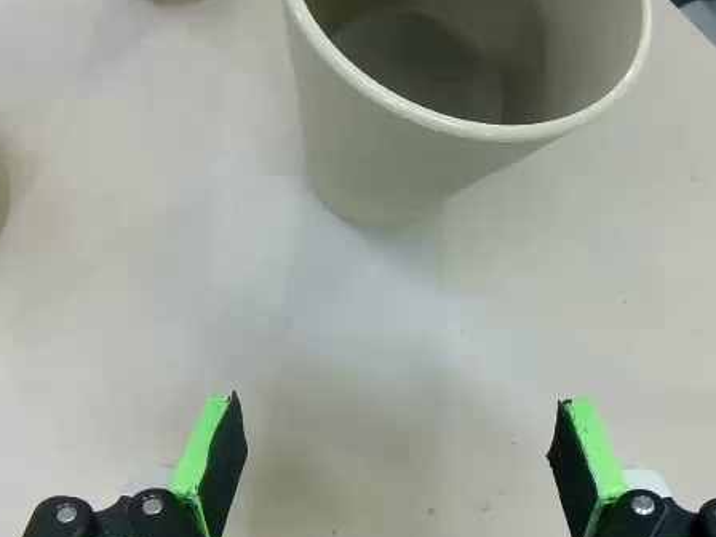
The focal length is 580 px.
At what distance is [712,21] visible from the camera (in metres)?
1.329

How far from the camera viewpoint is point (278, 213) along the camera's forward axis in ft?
0.822

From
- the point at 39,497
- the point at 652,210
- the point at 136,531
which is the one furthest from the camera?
the point at 652,210

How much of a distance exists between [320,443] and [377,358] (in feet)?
0.147

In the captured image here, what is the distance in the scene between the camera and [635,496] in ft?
0.302

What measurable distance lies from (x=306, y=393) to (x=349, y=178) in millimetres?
113

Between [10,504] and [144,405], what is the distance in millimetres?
90

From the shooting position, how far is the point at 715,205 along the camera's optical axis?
27.5 cm

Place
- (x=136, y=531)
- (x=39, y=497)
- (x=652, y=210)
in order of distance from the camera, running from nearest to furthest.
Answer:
(x=136, y=531) < (x=39, y=497) < (x=652, y=210)

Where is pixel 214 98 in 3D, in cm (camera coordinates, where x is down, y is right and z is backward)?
(-7.8, -6.6, -25.2)

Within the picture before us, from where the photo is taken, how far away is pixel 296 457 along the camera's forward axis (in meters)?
0.241

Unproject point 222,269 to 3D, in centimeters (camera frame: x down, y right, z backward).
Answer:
(0.1, -5.9, -24.5)

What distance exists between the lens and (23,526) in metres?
0.223

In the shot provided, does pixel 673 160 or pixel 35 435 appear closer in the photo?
pixel 35 435

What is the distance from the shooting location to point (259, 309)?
0.246 m

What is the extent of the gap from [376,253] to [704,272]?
178 mm

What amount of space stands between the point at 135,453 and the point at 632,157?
28.0cm

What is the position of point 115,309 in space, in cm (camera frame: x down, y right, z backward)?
(1.9, -10.7, -23.9)

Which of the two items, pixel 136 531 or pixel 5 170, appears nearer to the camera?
pixel 136 531

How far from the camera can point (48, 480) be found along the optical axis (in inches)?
8.94

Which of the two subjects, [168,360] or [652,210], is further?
[652,210]

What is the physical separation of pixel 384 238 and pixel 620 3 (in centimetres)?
15.4

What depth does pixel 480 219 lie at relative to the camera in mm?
260
